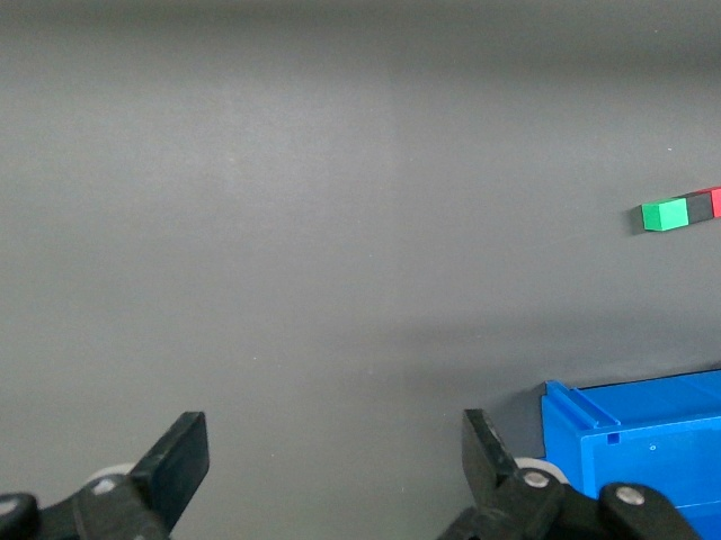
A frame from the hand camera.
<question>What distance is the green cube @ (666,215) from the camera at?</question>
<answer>0.552 meters</answer>
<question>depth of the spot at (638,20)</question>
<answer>0.556 meters</answer>
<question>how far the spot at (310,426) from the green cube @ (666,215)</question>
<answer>0.548 meters</answer>
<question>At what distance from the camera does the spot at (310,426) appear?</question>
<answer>0.613 meters</answer>
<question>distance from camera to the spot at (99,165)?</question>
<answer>0.563 meters</answer>
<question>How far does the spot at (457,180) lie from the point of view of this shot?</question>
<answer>0.576 meters</answer>
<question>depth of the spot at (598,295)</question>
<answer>0.600 meters</answer>
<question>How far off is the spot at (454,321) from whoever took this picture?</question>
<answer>0.599 meters</answer>
